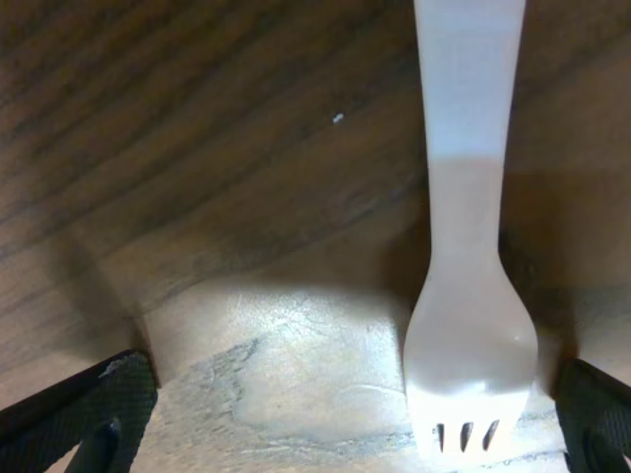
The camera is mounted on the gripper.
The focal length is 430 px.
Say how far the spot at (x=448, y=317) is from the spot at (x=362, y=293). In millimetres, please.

Somewhere around 18 mm.

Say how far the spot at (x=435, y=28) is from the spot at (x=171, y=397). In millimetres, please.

Somewhere around 95 mm.

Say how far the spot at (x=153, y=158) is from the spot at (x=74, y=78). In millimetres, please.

Somewhere around 18 mm.

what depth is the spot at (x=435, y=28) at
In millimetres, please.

Roughly 64 mm from the viewpoint.

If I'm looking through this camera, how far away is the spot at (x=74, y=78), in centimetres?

7.4 cm, roughly.

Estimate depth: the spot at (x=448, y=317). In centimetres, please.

Estimated at 8.0 cm.

